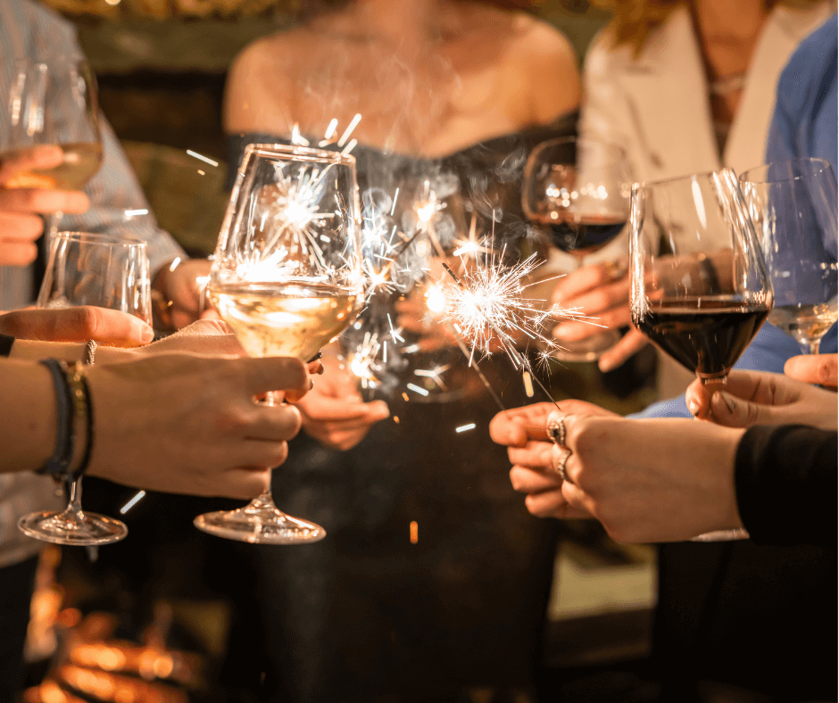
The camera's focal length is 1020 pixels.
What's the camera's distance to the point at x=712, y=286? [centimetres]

60.9 cm.

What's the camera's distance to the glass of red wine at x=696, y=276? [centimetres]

60.9 cm.

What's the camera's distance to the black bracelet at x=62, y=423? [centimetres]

52.7 cm.

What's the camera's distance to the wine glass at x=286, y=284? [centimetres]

56.4 cm.

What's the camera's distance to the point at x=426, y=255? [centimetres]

77.7 cm.

